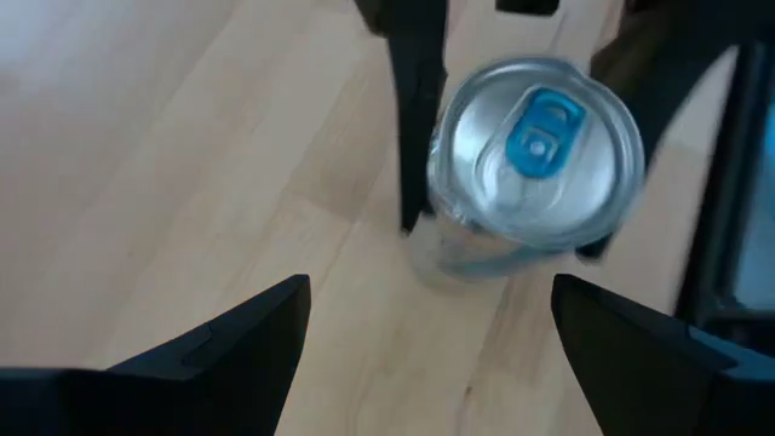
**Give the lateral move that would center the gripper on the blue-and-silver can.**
right: 0.026 m

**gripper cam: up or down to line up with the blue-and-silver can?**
up

